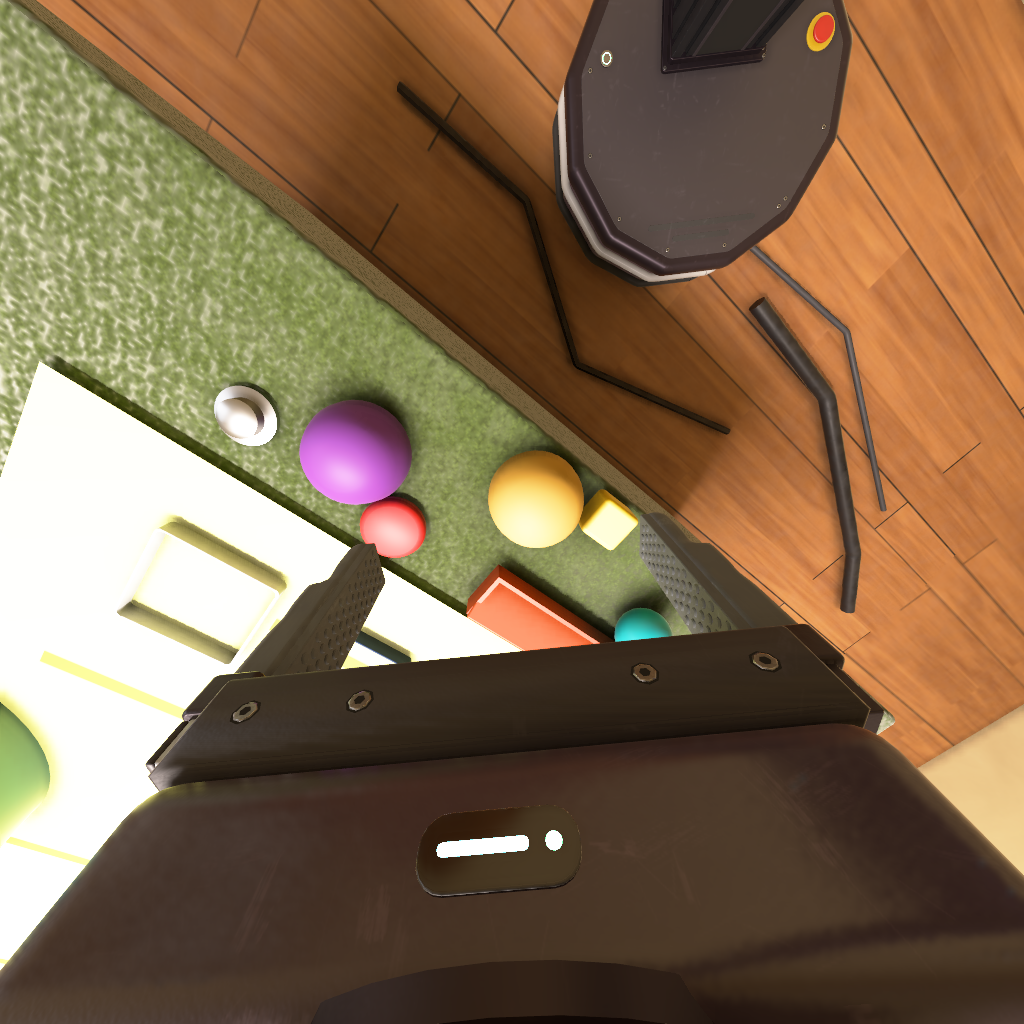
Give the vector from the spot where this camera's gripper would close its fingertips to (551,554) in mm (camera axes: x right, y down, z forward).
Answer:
(47, 33, 276)

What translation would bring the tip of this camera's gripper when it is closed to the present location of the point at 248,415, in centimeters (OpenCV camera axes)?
(-23.7, -10.3, 18.2)

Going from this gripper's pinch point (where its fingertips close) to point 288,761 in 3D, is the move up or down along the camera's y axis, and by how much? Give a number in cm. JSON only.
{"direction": "down", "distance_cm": 2.2}

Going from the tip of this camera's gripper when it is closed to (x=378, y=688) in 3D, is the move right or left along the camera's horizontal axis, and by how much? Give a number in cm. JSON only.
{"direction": "left", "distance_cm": 2.3}

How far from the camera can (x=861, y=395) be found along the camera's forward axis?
1.149 meters

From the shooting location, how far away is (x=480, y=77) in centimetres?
85.5

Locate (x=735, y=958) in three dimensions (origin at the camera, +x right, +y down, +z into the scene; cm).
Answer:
(2.1, 4.1, 3.5)

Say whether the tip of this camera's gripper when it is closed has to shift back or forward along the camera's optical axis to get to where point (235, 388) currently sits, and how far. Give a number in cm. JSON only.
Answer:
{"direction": "forward", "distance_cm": 18.7}

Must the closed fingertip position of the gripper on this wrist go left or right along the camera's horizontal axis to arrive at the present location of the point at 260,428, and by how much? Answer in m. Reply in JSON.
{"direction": "left", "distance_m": 0.235}

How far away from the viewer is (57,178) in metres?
0.294

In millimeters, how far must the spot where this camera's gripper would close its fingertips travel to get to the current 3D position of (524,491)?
193

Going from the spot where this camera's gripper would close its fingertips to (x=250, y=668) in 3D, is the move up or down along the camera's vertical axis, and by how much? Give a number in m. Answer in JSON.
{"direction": "down", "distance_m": 0.024}

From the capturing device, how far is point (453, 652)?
472mm

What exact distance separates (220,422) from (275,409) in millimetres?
46

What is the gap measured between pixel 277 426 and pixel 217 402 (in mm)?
53

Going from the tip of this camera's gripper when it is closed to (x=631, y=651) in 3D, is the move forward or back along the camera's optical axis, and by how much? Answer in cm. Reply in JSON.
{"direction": "back", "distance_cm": 9.2}

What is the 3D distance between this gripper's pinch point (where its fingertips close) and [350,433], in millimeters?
226

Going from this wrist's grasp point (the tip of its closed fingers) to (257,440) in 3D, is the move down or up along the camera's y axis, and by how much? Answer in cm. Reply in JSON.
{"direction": "up", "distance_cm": 8.5}

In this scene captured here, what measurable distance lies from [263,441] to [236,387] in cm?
5.1

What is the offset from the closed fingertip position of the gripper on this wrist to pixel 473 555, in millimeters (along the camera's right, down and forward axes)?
(-43, 34, 272)
